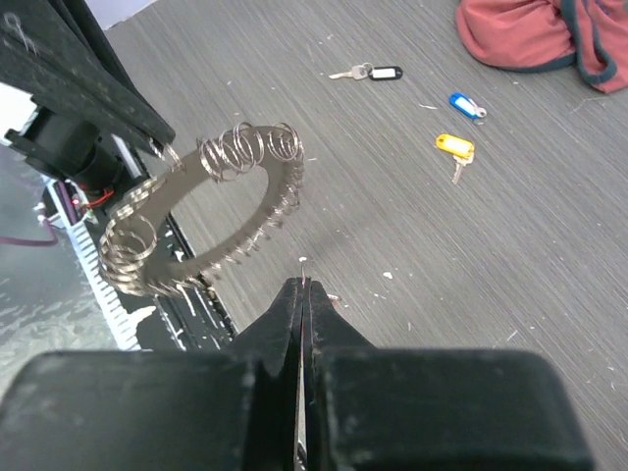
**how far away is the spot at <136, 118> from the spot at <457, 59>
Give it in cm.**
About 51.8 centimeters.

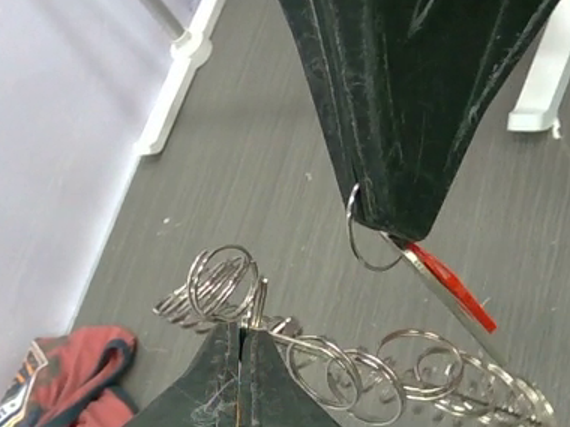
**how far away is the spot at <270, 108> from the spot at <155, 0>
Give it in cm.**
About 22.7 centimeters.

